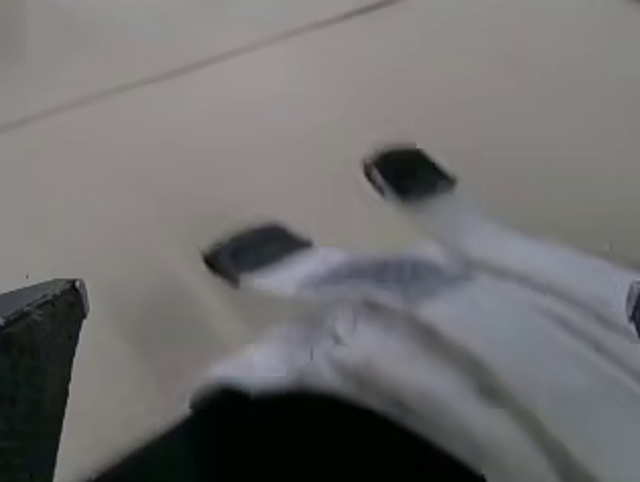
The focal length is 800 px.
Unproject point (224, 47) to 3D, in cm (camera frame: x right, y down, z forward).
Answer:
(-3.6, -7.3, 30.2)

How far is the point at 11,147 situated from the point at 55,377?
17.8cm

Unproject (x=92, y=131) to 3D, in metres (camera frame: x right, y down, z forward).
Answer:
(-0.074, -0.036, 0.259)

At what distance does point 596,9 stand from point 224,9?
17.6cm

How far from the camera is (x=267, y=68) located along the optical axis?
0.976ft

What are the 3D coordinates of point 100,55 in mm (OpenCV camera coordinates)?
(-79, -67, 287)

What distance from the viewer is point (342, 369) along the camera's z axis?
0.17 m

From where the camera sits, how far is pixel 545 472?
5.94 inches

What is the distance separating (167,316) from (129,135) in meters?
0.08

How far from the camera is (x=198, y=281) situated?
222mm

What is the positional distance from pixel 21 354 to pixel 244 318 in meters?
0.14

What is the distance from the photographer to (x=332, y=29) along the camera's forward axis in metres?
0.32

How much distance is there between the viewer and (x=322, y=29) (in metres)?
0.32

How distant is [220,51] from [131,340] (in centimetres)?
13.6

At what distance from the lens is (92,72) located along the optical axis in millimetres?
280

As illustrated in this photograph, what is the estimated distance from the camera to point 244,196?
0.25 metres

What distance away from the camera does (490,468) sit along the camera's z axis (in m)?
0.15
